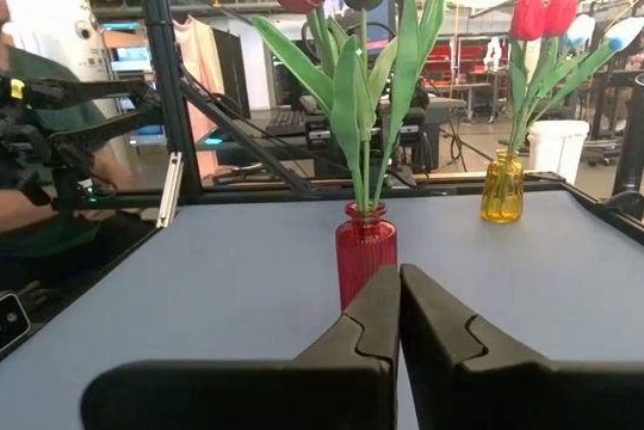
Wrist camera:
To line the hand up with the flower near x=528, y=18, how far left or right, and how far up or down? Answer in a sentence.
To center the flower near x=528, y=18 on the tool axis, the gripper moves 17.1 centimetres right and 11.3 centimetres up.
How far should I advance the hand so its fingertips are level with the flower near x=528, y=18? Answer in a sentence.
The approach depth from the fingertips to the flower near x=528, y=18 is about 37.6 centimetres.
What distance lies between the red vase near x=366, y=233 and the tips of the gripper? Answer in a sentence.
The straight-line distance between the gripper tips and the red vase near x=366, y=233 is 19.6 centimetres.
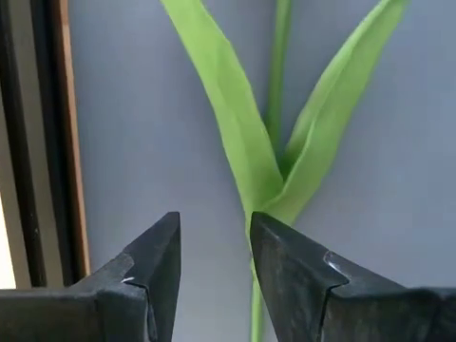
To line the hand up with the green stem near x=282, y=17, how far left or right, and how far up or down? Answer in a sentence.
To center the green stem near x=282, y=17 on the tool axis, the gripper moves 2.1 centimetres right and 6.9 centimetres up.
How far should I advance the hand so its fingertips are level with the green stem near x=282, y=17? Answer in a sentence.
The approach depth from the fingertips to the green stem near x=282, y=17 is about 1.5 centimetres.
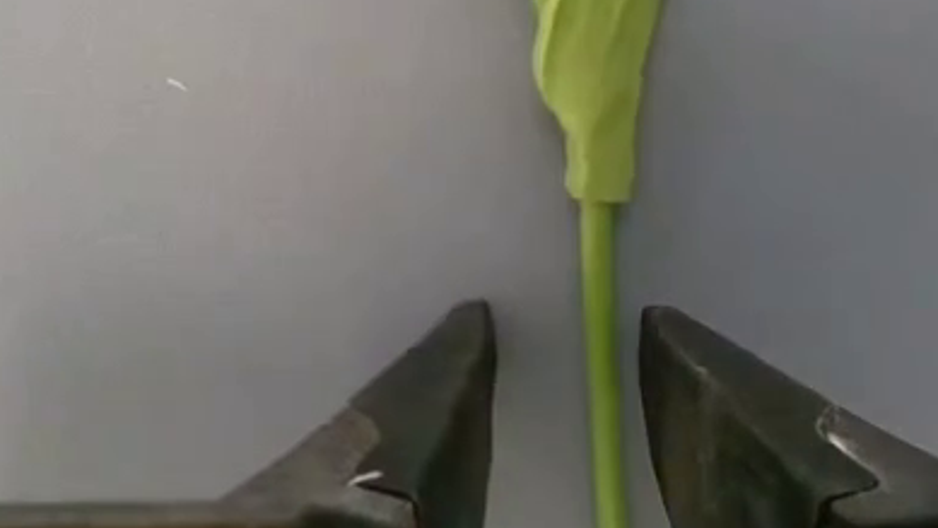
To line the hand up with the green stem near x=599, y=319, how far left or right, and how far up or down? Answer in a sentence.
To center the green stem near x=599, y=319 on the tool axis, the gripper moves 0.4 centimetres right and 0.5 centimetres up.
